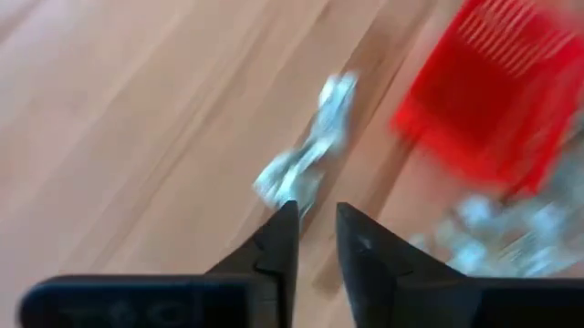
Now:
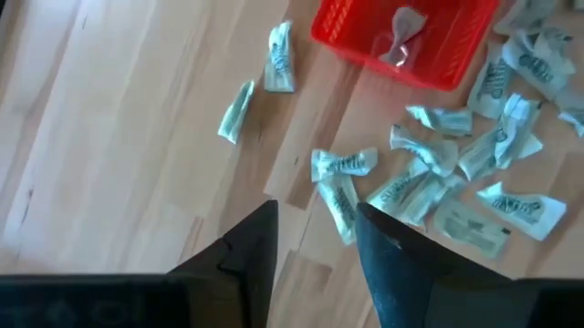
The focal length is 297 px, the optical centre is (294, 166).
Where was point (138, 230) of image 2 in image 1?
hidden
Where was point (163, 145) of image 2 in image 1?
[155, 184]
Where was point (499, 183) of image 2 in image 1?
hidden
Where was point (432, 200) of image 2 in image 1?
hidden
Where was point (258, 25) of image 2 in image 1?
[312, 70]
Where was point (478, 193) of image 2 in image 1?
hidden
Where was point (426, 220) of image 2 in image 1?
hidden
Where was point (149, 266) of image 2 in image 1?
out of view
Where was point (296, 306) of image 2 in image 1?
out of view
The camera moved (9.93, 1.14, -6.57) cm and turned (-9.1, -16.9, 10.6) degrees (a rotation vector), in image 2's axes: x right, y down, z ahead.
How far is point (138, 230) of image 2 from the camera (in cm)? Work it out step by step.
Match in image 1: hidden, so can't triangulate
Depth by eye: about 30.3 cm
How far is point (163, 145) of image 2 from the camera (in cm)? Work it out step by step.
Match in image 1: (155, 184)
Lens distortion: small
With the camera's turn undone = (155, 184) rotated by (9.1, 16.9, -10.6) degrees = (252, 153)
Shift in x = 252 - 163 = 89 px
Pixels from centre = 252 - 294 = -42 px
Depth = (focal length * move right - pixels from centre * move ahead) / shift = (297 * 9.93 - (-42) * (-6.57)) / 89 = (2949.21 - 275.94) / 89 = 2673.27 / 89 = 30.0 cm
